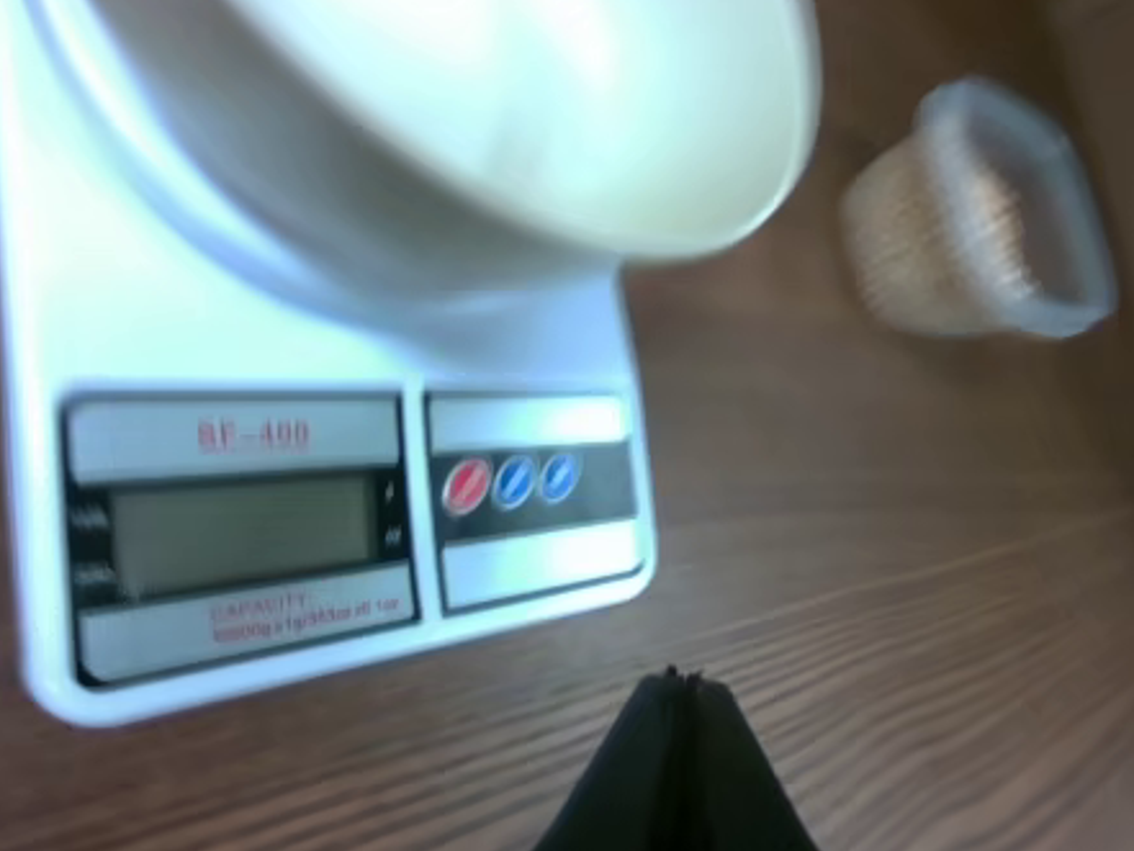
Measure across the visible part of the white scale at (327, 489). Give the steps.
Real size ~ 15.0 cm
Edges: (3, 347), (618, 293)
Apparent size = sqrt((618 - 3)**2 + (347 - 293)**2) = 617 px
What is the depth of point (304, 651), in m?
0.17
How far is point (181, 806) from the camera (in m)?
0.17
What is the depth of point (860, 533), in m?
0.36
